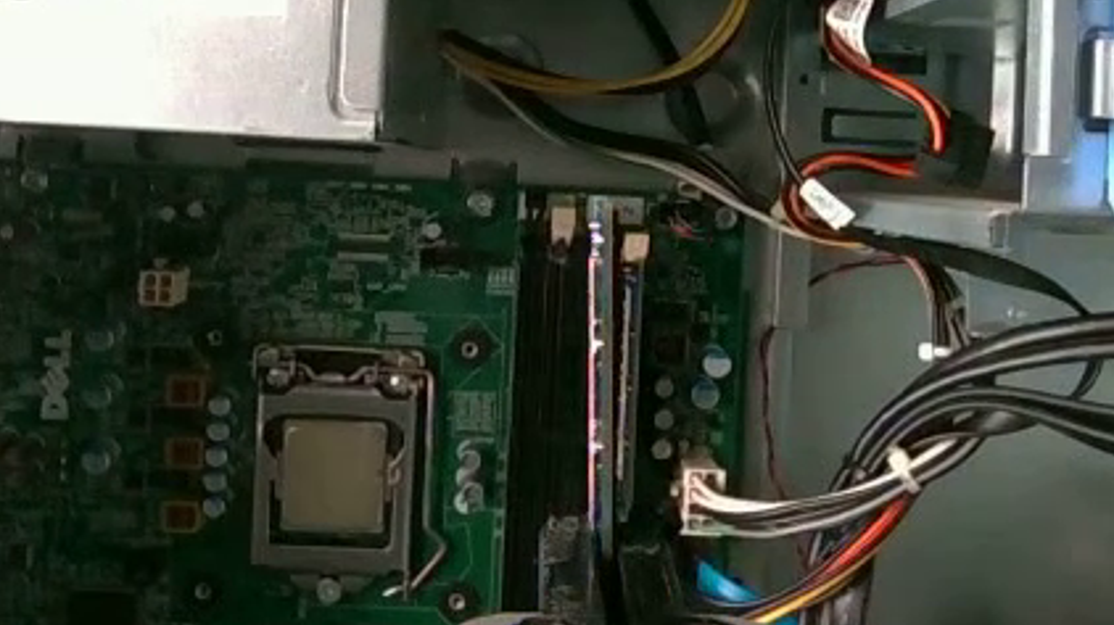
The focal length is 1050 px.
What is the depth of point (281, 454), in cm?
30.1
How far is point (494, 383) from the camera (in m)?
0.31
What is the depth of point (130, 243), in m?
0.31
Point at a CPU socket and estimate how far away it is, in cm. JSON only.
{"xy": [341, 412], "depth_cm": 30.4}
